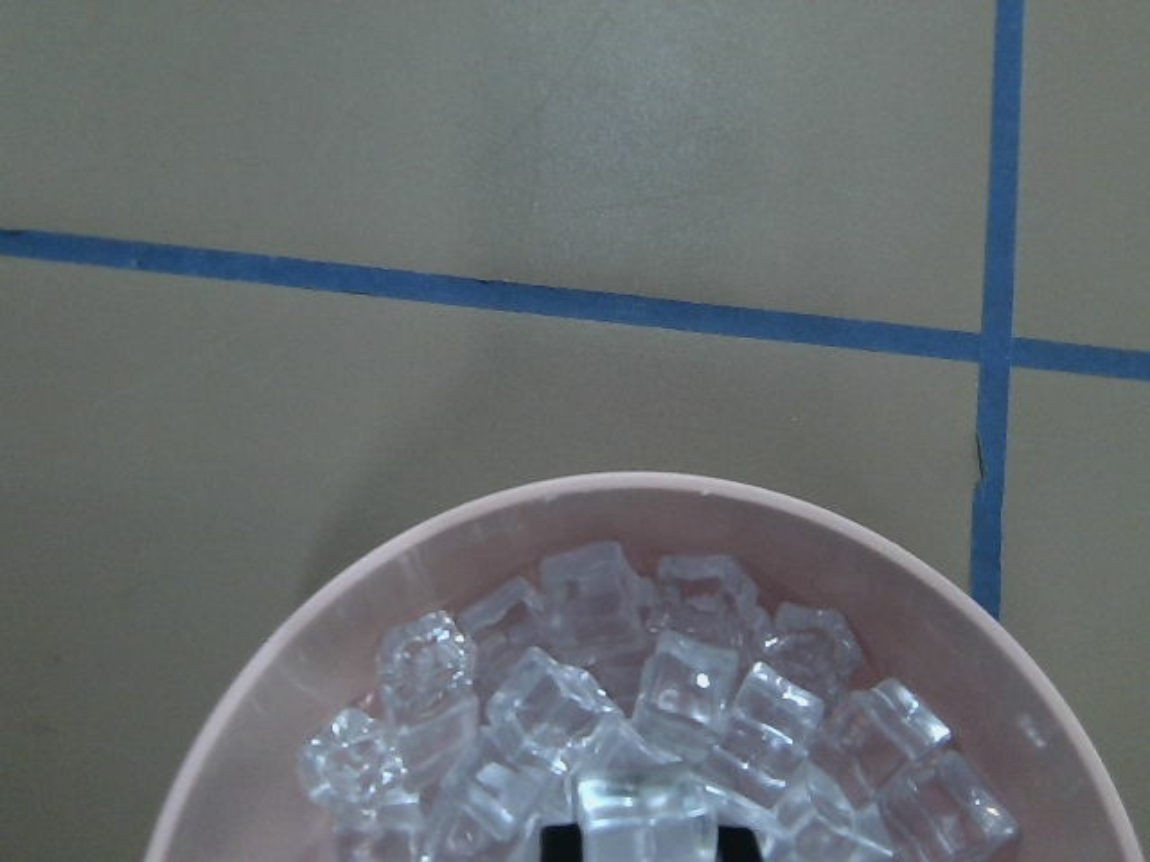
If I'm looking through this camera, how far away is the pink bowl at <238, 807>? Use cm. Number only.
18.5
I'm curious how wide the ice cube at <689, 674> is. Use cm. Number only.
2.1
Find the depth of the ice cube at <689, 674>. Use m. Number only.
0.207
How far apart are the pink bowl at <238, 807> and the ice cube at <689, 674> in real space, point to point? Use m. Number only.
0.108
